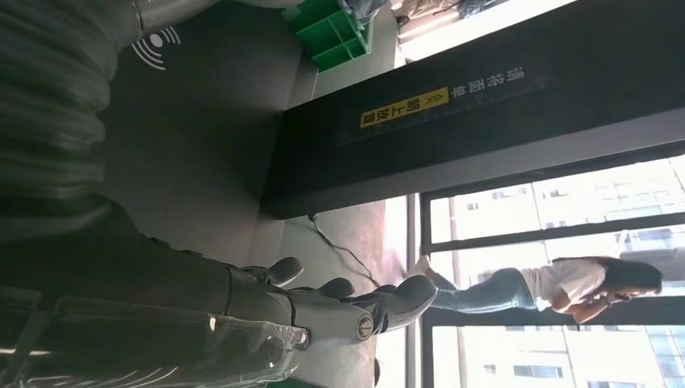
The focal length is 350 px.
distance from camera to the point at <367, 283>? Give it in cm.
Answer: The camera is 64.4 cm from the point at <367, 283>.
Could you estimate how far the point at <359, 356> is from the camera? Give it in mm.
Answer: About 582 mm.
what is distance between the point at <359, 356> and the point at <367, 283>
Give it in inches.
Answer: Just about 5.0 in.
